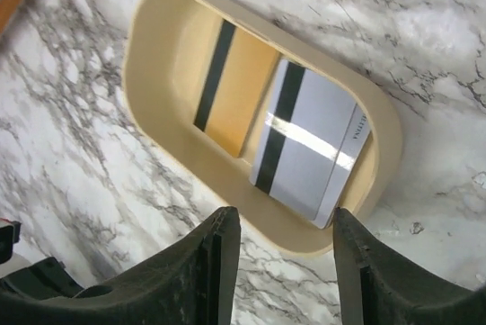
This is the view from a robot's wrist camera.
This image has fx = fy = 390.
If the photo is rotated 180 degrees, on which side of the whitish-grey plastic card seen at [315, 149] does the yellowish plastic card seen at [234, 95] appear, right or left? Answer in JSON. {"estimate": "right"}
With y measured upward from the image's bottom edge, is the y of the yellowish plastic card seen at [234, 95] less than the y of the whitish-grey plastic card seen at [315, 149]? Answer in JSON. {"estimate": "no"}
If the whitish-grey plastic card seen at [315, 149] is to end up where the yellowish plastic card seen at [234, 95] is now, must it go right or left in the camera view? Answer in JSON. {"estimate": "left"}
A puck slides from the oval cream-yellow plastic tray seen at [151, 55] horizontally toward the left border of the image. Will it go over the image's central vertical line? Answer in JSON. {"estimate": "no"}
